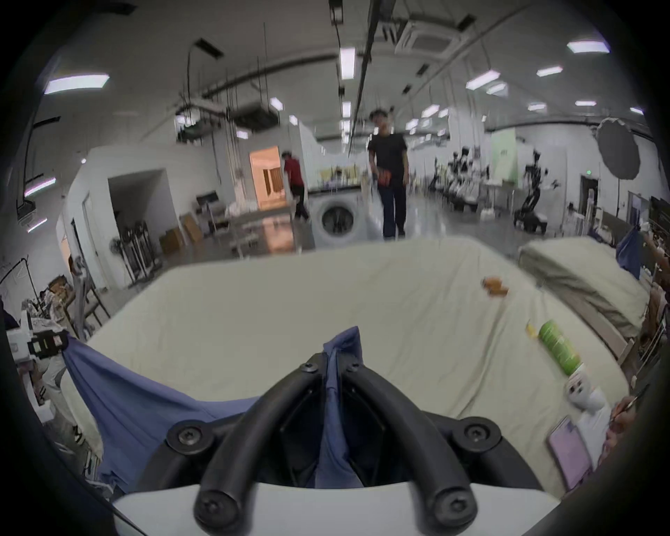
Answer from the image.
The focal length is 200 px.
The range from the camera to the spot at column 339, row 223 is 222.0 centimetres.
The spot at column 265, row 299 is at a depth of 67.0 centimetres.
The depth of the spot at column 435, row 267 is 70.9 centimetres.
Between the spot at column 187, row 363 and the spot at column 223, row 159, the one that lies farther from the camera is the spot at column 223, row 159.
Along the camera's viewing axis, the spot at column 261, row 368 is 40.4 centimetres out.
The spot at column 261, row 368 lies at a distance from the spot at column 265, row 299 of about 30.2 centimetres.
